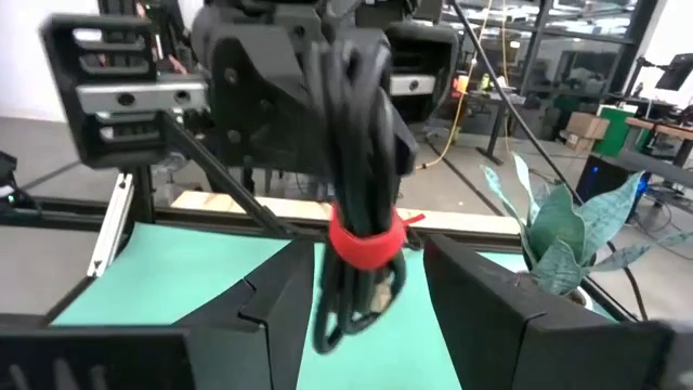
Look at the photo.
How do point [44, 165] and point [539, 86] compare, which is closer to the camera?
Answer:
It looks like point [44, 165] is nearer.
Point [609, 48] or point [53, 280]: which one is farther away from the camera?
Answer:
It's point [609, 48].
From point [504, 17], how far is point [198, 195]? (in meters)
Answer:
It comes to 4.2 meters.
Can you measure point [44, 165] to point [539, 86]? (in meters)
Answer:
The distance is about 5.2 meters.
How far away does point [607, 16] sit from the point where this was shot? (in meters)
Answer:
About 4.0 meters from the camera.
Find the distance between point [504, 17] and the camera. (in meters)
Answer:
3.8 meters from the camera.
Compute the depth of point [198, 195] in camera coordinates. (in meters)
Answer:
It's 0.7 meters away.
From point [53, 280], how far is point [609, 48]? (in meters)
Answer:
Just about 5.5 meters.
